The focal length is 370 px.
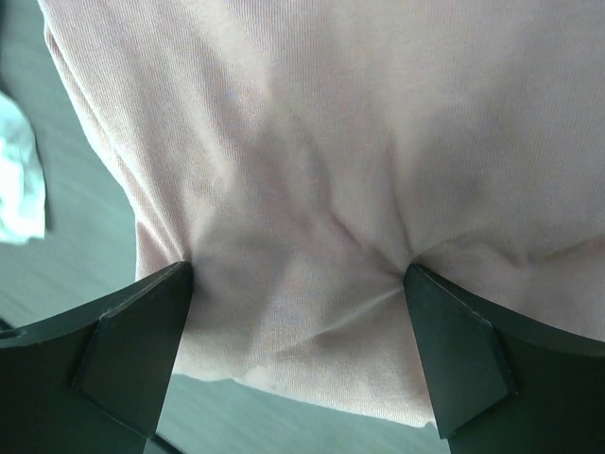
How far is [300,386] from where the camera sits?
0.506 ft

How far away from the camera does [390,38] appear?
128mm

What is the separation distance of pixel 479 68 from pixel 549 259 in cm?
7.4

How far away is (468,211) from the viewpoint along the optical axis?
13.4 centimetres

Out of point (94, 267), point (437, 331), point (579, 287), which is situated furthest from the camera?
point (94, 267)

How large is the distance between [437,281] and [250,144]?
0.082m

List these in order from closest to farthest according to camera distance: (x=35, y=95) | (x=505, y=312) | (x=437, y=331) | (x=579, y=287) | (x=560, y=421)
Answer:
1. (x=560, y=421)
2. (x=505, y=312)
3. (x=437, y=331)
4. (x=579, y=287)
5. (x=35, y=95)

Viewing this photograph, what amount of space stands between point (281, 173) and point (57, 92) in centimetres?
17.4

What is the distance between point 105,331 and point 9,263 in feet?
1.030

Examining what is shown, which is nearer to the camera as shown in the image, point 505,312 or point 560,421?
point 560,421

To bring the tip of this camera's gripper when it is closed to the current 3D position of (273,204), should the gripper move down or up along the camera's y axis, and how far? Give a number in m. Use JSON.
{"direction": "up", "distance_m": 0.026}

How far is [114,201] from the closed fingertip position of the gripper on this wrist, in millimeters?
155

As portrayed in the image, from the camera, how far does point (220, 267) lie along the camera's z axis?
0.488ft

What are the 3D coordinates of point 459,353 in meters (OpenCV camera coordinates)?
(0.042, 0.034, 0.098)

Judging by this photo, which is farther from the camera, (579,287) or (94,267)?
(94,267)

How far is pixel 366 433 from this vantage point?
0.771ft

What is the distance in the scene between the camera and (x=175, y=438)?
32.6 cm

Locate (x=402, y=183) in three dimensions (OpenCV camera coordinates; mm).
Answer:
(36, -16, 136)

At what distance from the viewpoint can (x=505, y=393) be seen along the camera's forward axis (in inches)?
2.99

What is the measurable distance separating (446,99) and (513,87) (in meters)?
0.022

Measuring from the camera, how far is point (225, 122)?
0.139m

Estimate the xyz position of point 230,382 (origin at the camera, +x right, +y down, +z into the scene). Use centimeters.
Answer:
(-5.3, 11.3, 26.6)

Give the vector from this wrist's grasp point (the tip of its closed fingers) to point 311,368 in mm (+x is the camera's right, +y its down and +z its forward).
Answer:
(6, 40, 2)

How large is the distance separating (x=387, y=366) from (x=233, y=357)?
0.063 m

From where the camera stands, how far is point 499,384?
7.8 cm

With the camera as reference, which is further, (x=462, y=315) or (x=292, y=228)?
(x=292, y=228)

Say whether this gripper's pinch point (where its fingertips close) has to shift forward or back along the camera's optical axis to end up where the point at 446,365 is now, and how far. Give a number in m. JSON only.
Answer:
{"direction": "back", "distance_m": 0.043}
